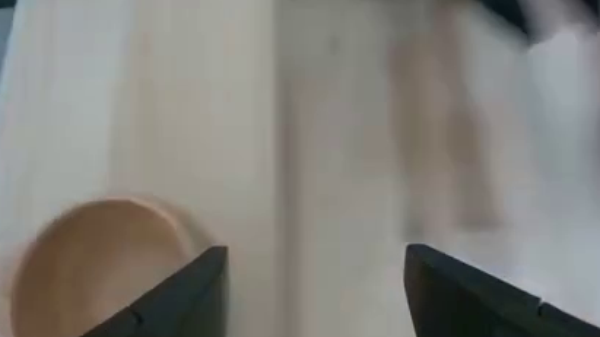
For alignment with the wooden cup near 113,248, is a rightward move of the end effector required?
no
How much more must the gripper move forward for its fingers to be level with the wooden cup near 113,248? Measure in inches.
5
